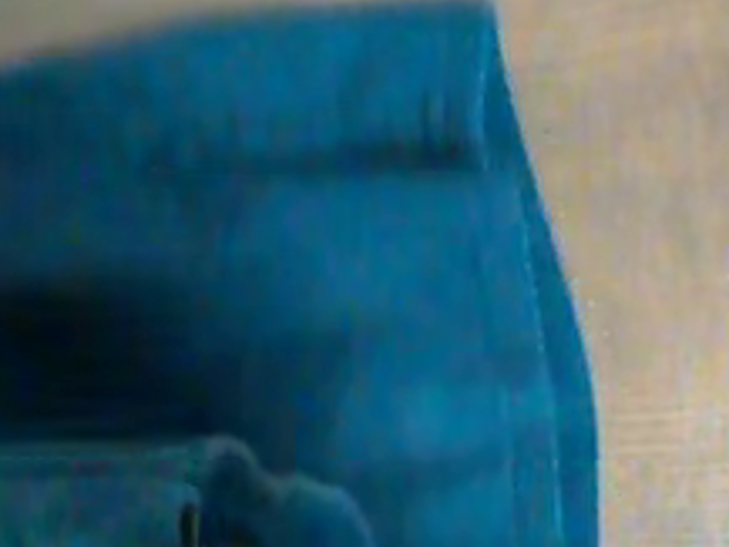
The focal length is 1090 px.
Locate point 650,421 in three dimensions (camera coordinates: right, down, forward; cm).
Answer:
(7.6, 4.0, 31.7)

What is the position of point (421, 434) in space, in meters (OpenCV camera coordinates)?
(0.015, 0.046, 0.322)

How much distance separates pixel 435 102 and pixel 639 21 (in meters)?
0.064

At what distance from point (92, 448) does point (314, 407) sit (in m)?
0.072

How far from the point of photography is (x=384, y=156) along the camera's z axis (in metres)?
0.338

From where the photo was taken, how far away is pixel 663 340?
1.050ft

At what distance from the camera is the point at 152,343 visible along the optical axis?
341mm

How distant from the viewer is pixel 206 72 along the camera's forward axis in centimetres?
35.5

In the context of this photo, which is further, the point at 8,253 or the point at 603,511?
the point at 8,253

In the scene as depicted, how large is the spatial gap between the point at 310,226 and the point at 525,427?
0.086 meters

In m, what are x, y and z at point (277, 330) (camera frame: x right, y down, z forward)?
(-0.027, 0.017, 0.334)

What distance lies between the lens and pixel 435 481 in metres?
0.319

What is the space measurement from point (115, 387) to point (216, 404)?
0.112 ft

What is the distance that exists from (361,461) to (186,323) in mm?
68

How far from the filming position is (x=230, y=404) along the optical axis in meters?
0.333

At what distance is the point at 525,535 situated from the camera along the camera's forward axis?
312mm

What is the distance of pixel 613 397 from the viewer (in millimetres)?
319

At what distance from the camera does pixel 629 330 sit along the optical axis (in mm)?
322

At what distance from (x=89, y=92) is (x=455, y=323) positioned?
5.78 inches
